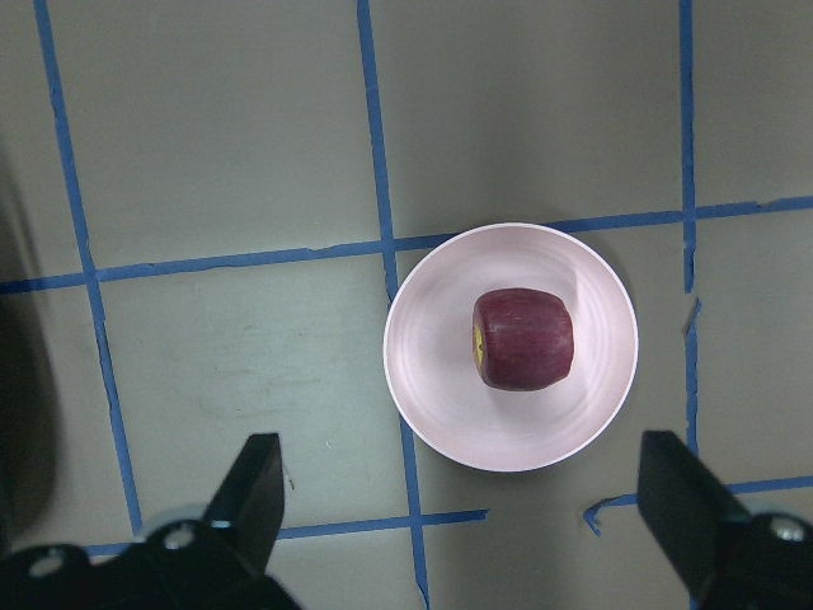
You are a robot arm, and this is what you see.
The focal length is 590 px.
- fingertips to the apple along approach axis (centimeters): 24.8
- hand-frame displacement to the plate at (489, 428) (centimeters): right: 4.2; down: 13.3; forward: 31.3
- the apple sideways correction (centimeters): right: 5.6
